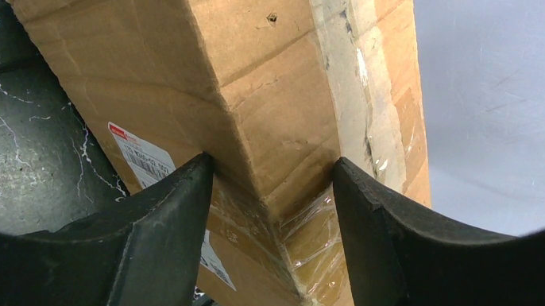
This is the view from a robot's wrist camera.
### If the robot picked up the white label seen at <148, 158> and set it down at the box seen at <225, 39>, would the object move farther from the camera or closer to the camera?
closer

### Along the image's horizontal axis, which side of the jaws does the white label seen at <148, 158> fall on?
left

### As seen in the frame, on which horizontal side of the box seen at <225, 39> are the fingertips?
right

### For reaching the box seen at <225, 39>, does the white label seen at <148, 158> go up or down in the picture?
up

